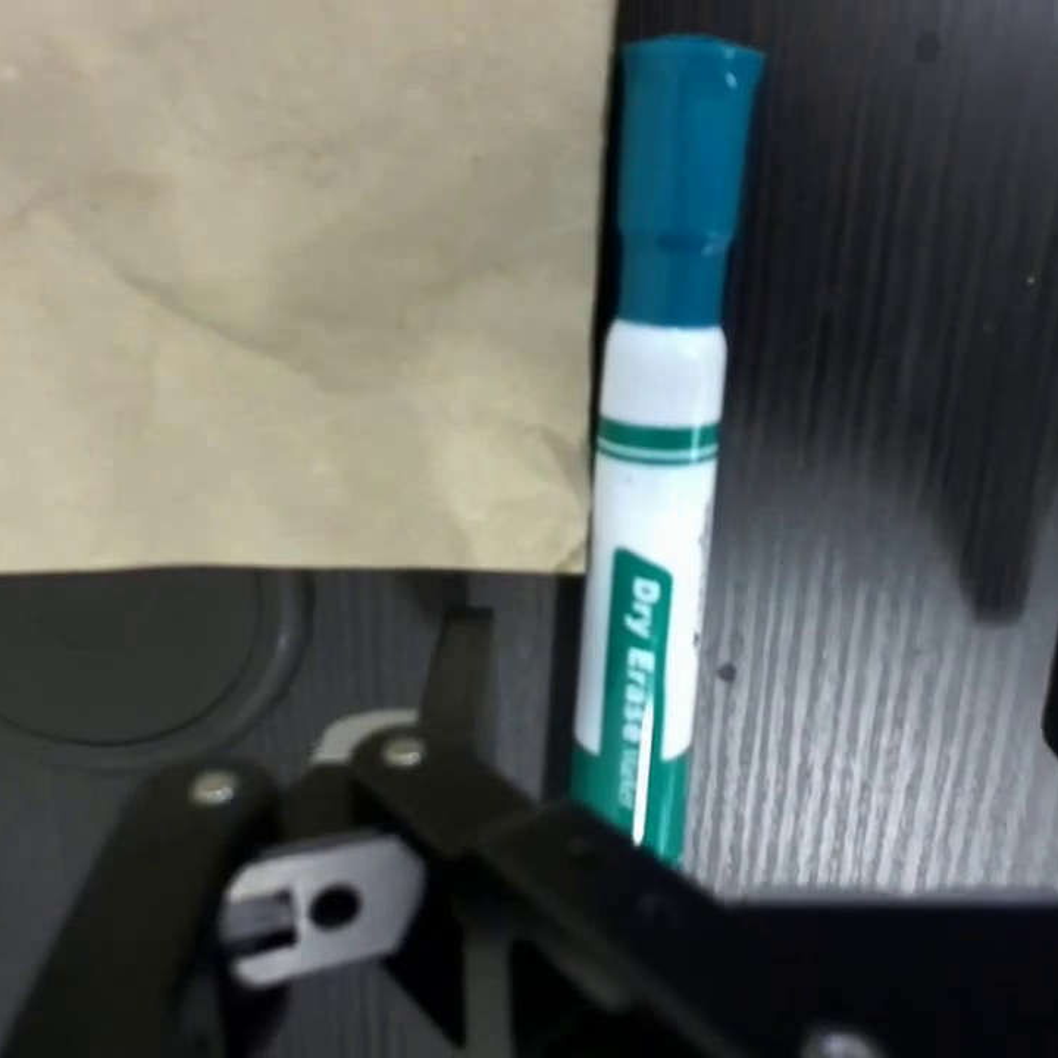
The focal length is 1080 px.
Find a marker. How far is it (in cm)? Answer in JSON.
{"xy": [694, 75], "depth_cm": 13.2}
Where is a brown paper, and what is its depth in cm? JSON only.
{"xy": [203, 222], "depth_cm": 15.2}
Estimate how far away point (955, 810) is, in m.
0.192
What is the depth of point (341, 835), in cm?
11.1
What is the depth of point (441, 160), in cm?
14.9
